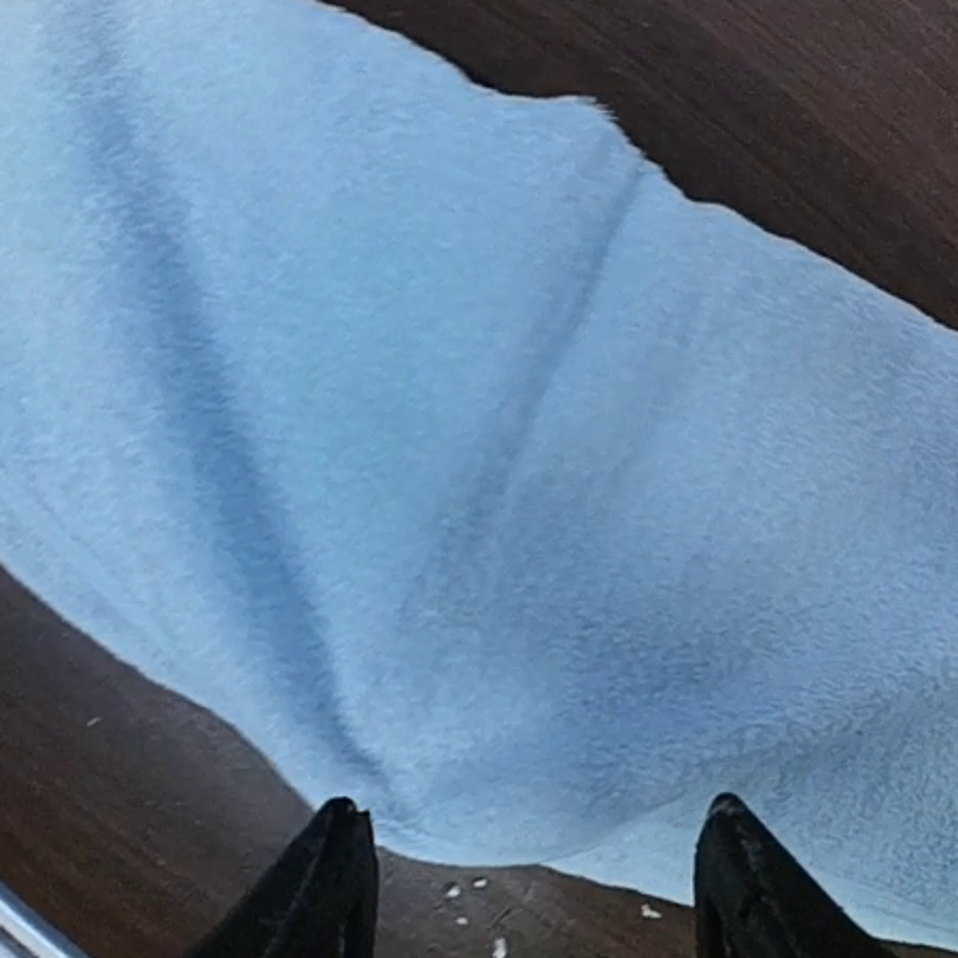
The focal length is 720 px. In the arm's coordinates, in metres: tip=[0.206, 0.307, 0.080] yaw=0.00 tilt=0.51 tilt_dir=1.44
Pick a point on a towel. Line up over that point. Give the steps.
Towel: at (546, 504)
Where the gripper would land: (513, 714)
Gap right in the image: about 0.008 m
Gap up in the image: about 0.048 m
Image right, in the arm's axes = (cos(yaw), sin(yaw)) = (cos(0.00), sin(0.00)) = (1.000, 0.000)
Image up, in the arm's axes = (-sin(yaw), cos(yaw)) = (0.000, 1.000)
Move = gap right * image right + gap up * image up = 0.008 * (1.000, 0.000) + 0.048 * (0.000, 1.000) = (0.008, 0.048) m
Target = tip + move = (0.206, 0.307) + (0.008, 0.048) = (0.214, 0.355) m
Distance to move = sqrt(0.008^2 + 0.048^2) = 0.049 m
Lined up to begin with (within 0.02 m)? 0.049 >= 0.02, so no
